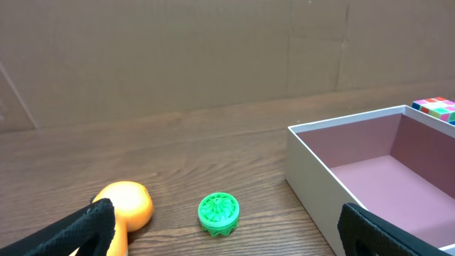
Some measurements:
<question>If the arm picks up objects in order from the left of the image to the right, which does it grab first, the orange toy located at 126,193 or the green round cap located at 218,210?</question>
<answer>The orange toy.</answer>
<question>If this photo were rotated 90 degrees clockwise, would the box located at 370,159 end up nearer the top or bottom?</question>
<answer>Bottom.</answer>
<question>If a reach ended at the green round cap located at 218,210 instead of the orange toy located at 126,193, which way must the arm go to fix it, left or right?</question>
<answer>Left.</answer>
